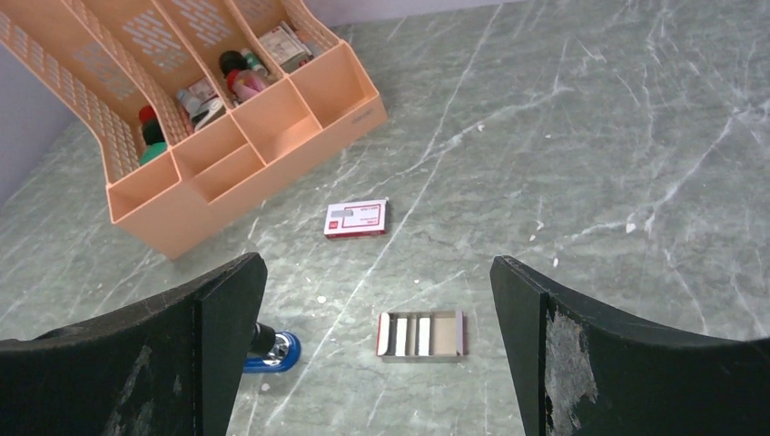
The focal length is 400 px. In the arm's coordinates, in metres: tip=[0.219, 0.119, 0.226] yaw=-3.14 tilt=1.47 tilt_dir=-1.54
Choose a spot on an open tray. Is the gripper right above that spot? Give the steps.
Open tray: pixel (449, 334)
Going straight down, the gripper lands at: (452, 383)
Error right in the picture ≈ 0.001 m
Error up in the picture ≈ 0.041 m
Picture right, in the arm's axes = (cos(yaw), sin(yaw)) = (cos(-3.14), sin(-3.14)) = (-1.000, -0.002)
Picture up, in the arm's axes = (-sin(yaw), cos(yaw)) = (0.002, -1.000)
Move = error right * picture right + error up * picture up = 0.001 * (-1.000, -0.002) + 0.041 * (0.002, -1.000) = (-0.001, -0.041) m
Target = tip + move = (0.219, 0.119) + (-0.001, -0.041) = (0.218, 0.078) m
Distance to move = sqrt((-0.001)^2 + (-0.041)^2) = 0.041 m
Lined up (within 0.02 m)? 0.041 >= 0.02, so no
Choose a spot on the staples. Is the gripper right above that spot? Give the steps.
Staples: pixel (409, 335)
Going straight down, the gripper lands at: (452, 383)
Error right in the picture ≈ -0.035 m
Error up in the picture ≈ 0.041 m
Picture right, in the arm's axes = (cos(yaw), sin(yaw)) = (cos(-3.14), sin(-3.14)) = (-1.000, -0.002)
Picture up, in the arm's axes = (-sin(yaw), cos(yaw)) = (0.002, -1.000)
Move = error right * picture right + error up * picture up = -0.035 * (-1.000, -0.002) + 0.041 * (0.002, -1.000) = (0.035, -0.041) m
Target = tip + move = (0.219, 0.119) + (0.035, -0.041) = (0.254, 0.078) m
Distance to move = sqrt(0.035^2 + (-0.041)^2) = 0.054 m
Lined up (within 0.02 m)? 0.054 >= 0.02, so no
